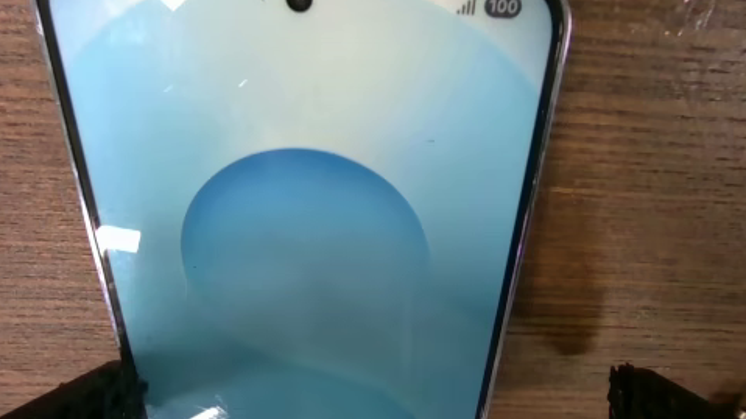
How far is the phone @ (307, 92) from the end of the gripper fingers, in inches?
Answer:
The gap is 2.2 in.
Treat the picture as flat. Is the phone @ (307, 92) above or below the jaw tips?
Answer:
The phone @ (307, 92) appears above the jaw tips in the picture.
